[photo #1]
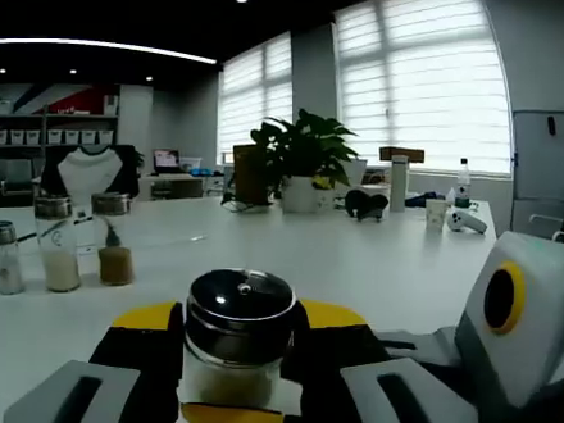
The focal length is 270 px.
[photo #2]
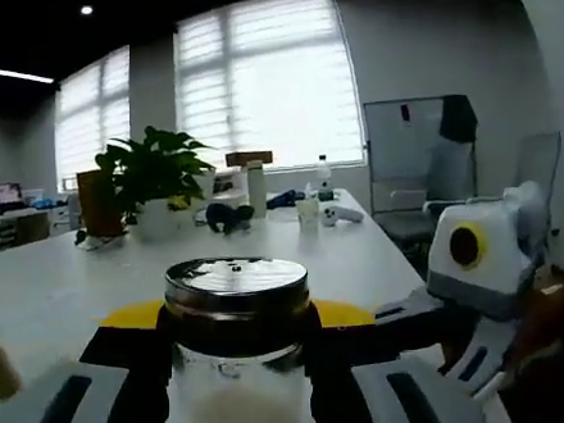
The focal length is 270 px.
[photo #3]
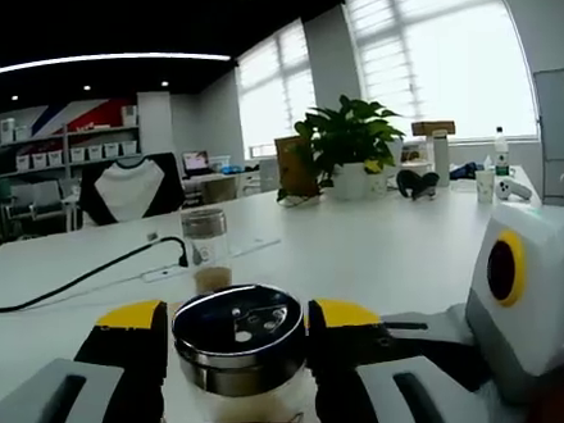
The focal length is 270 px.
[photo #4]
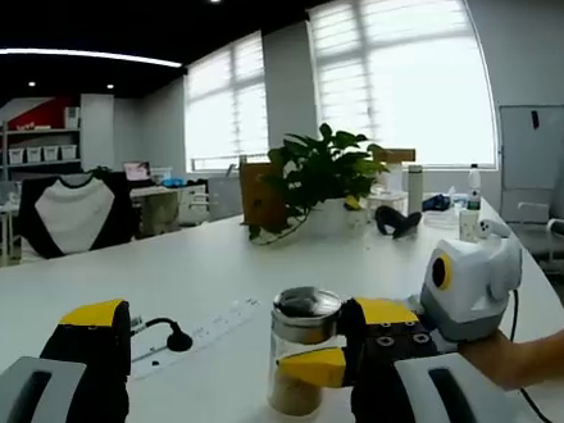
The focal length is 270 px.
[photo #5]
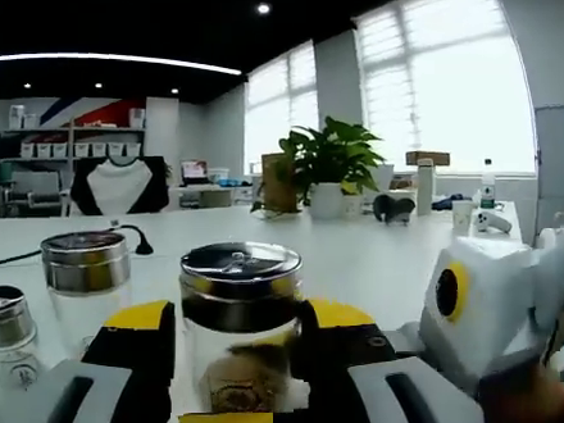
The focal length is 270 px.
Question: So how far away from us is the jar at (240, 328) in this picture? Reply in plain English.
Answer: The picture puts the jar at (240, 328) at a depth of 0.092 metres.

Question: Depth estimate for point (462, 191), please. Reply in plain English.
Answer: The camera sees point (462, 191) at a depth of 1.843 metres.

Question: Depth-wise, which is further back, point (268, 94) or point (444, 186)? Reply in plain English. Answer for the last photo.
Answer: Between point (268, 94) and point (444, 186), the greater distance from the camera belongs to point (268, 94).

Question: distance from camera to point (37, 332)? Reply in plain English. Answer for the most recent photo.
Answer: The distance between the camera and point (37, 332) comes out to 0.168 metres.

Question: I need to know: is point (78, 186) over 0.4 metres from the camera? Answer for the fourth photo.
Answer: Yes.

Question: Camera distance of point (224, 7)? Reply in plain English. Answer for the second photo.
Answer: The camera sees point (224, 7) at a depth of 2.144 metres.

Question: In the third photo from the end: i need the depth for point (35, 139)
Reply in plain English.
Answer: The distance between the lens and point (35, 139) is 3.141 metres.

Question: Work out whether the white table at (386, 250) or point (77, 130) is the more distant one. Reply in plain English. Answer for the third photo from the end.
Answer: As for the white table at (386, 250) and point (77, 130), the farther away is point (77, 130).

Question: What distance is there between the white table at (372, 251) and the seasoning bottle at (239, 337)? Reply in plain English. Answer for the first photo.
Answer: The estimated distance from the seasoning bottle at (239, 337) to the white table at (372, 251) is 0.483 metres.

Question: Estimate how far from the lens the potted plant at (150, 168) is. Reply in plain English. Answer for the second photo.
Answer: From where the picture was taken, the potted plant at (150, 168) is about 0.739 metres away.

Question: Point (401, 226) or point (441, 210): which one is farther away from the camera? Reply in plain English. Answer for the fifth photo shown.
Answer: From the camera's viewpoint, the farther of point (401, 226) and point (441, 210) is point (441, 210).

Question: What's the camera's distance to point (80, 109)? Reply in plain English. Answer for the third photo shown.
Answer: Point (80, 109) lies at roughly 3.804 metres from the camera.

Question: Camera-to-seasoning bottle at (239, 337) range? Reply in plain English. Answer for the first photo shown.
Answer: Seen from the camera, the seasoning bottle at (239, 337) lies at a depth of 0.090 metres.

